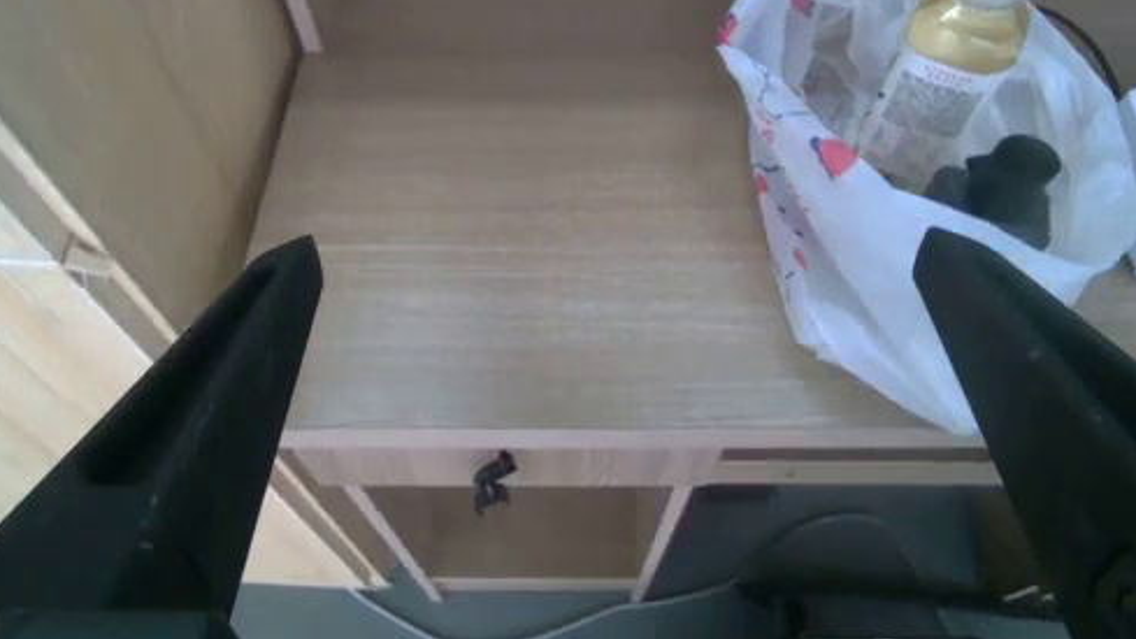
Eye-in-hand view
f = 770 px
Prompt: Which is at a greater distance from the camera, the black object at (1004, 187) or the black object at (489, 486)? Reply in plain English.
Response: The farther one is the black object at (489, 486).

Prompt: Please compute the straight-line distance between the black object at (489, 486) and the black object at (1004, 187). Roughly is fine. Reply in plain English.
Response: Approximately 34 cm.

